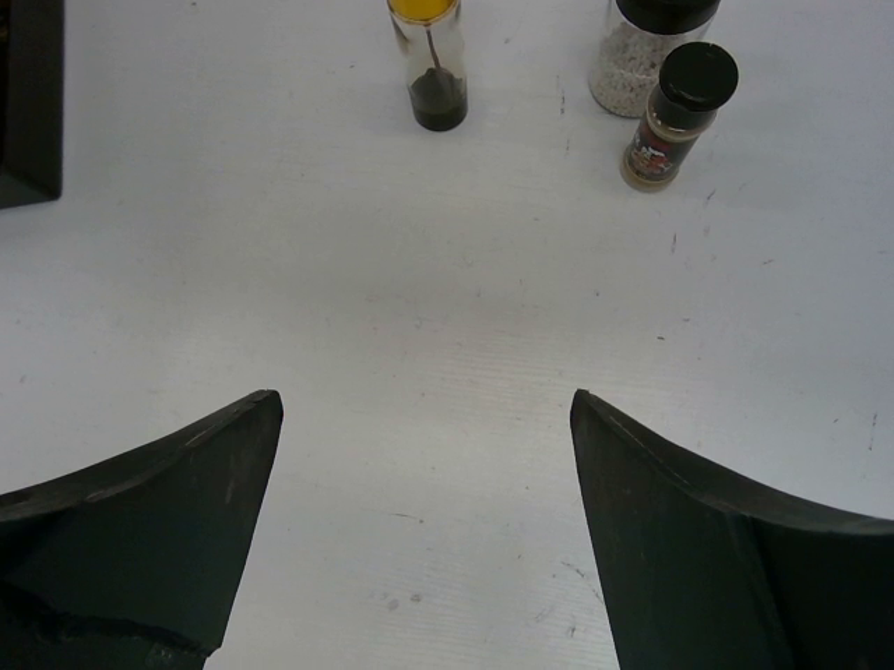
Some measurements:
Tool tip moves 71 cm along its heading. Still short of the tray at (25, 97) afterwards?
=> No
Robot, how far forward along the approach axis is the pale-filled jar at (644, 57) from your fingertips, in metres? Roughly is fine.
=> 0.28 m
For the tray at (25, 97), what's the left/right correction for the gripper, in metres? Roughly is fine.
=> 0.31 m left
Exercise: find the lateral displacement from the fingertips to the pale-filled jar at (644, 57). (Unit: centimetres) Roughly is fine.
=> 13 cm right
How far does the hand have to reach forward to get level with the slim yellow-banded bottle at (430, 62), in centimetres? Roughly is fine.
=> 27 cm
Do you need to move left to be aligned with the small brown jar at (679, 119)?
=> No
